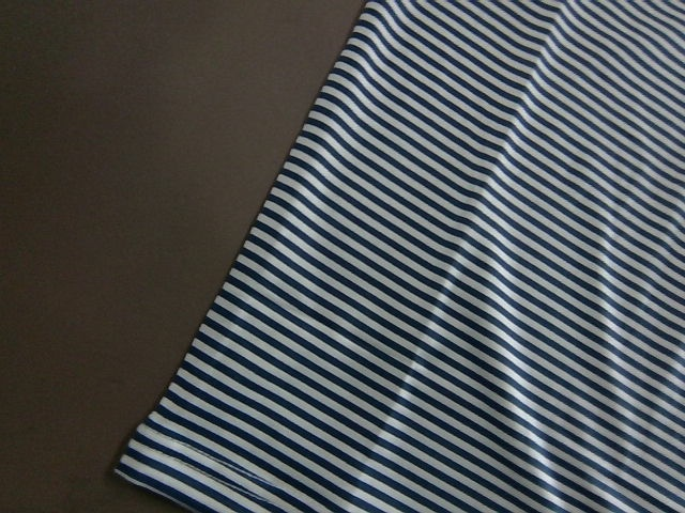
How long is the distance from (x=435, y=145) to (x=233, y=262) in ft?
0.331

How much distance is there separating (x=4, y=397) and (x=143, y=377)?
0.165 ft

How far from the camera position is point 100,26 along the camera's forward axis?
7.98 inches

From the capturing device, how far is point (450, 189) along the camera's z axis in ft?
0.720

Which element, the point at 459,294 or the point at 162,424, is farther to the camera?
the point at 459,294

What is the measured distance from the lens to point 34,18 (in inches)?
7.84

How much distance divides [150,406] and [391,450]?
0.322 feet

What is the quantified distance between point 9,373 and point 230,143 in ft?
0.402

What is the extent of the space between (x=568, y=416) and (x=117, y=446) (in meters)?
0.189

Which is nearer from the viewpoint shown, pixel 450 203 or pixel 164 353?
pixel 164 353

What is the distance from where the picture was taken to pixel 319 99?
212mm

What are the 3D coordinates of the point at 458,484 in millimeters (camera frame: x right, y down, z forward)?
(48, 94, 208)

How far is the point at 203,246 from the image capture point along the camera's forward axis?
202 millimetres

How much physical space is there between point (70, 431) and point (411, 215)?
0.160 m

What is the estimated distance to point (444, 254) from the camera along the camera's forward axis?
8.54 inches

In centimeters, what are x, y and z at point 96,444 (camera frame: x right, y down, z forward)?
(-9.4, 7.1, 19.0)

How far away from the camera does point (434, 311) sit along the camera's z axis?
0.214 metres

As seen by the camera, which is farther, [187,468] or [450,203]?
[450,203]

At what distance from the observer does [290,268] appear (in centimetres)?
20.5

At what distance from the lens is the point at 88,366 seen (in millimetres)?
192

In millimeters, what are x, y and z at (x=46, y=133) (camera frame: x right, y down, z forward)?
(-117, -50, 196)
